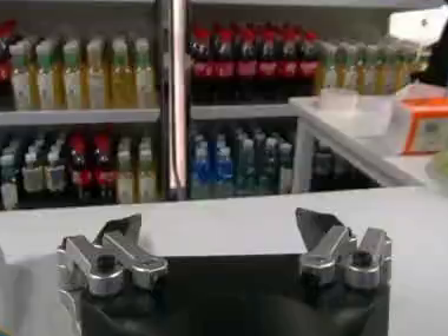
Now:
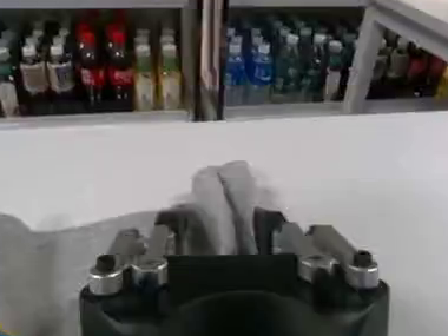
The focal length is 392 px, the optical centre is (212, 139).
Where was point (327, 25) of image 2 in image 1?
[279, 130]
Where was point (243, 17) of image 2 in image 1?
[211, 126]
